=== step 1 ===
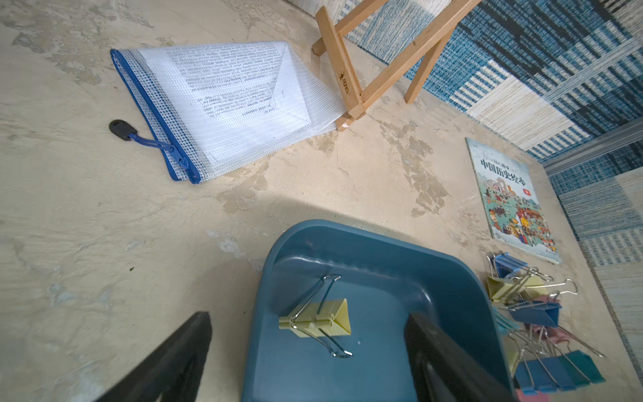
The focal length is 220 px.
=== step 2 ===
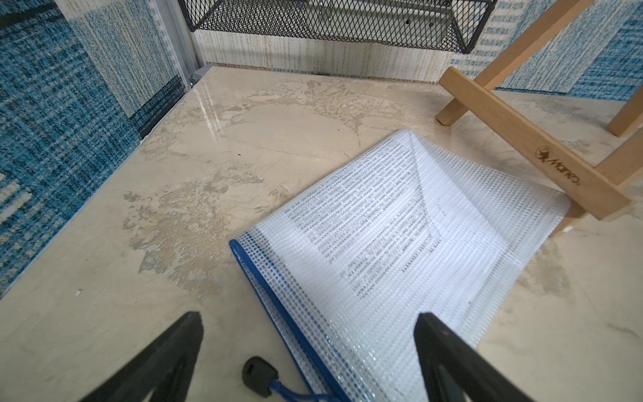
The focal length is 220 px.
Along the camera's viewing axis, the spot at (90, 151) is 0.27 m out.
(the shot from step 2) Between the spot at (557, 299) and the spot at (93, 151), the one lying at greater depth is the spot at (93, 151).
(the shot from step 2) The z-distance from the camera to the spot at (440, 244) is 0.19 m.
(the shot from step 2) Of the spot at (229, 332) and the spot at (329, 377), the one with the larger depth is the spot at (229, 332).
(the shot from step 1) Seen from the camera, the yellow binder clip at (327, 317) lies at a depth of 0.17 m.
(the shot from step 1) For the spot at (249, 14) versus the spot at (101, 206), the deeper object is the spot at (249, 14).
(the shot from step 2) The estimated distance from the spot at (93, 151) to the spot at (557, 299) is 0.48 m.
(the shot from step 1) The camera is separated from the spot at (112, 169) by 0.20 m.
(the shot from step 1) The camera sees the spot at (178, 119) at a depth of 0.23 m.
